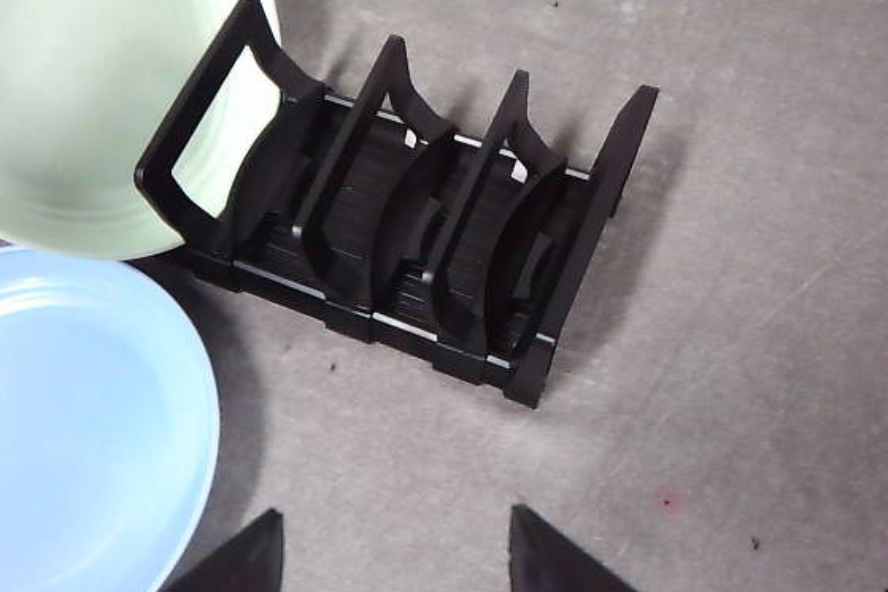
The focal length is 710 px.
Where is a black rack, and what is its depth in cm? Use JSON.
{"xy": [437, 243], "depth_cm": 26.9}
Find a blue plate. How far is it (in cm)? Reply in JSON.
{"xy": [46, 400], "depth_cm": 34.0}
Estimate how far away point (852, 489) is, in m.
0.298
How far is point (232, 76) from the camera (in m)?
0.353
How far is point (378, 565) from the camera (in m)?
0.307
